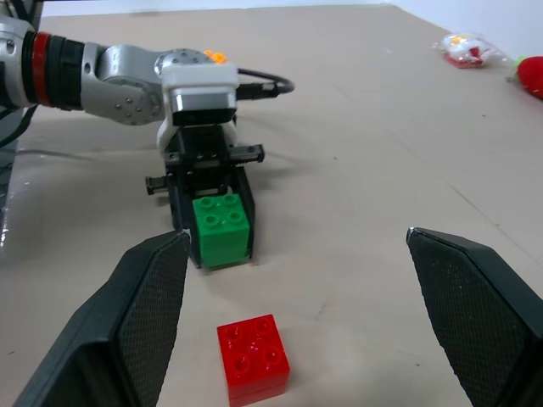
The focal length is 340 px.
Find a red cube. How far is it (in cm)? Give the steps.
Location: (252, 358)
Edges: (224, 367), (285, 353)
Span in pixels = √((285 − 224)² + (367 − 353)²) = 63 px
Actual span ≈ 3.0 cm
Distance from the camera = focal length × actual span ÷ span in pixels = 340 × 3.0 ÷ 63 = 16.2 cm
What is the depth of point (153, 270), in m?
0.073
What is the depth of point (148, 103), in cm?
26.8
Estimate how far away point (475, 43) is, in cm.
54.6
